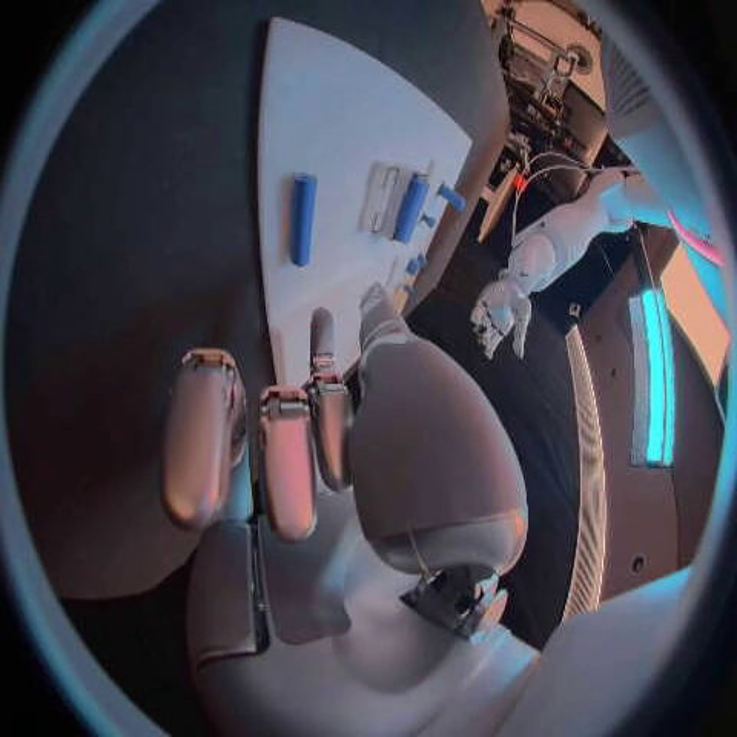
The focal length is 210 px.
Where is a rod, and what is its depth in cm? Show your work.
Position in the image: (303, 220)
Opposite edges: (298, 266), (305, 174)
Size in pixels = sqrt((305 - 298)^2 + (266 - 174)^2) = 92 px
True size: about 5.0 cm
Distance from the camera = focal length * true size / size in pixels = 210 * 5.0 / 92 = 11.4 cm
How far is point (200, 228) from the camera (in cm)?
7.8
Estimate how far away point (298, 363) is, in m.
0.244
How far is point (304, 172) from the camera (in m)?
0.106
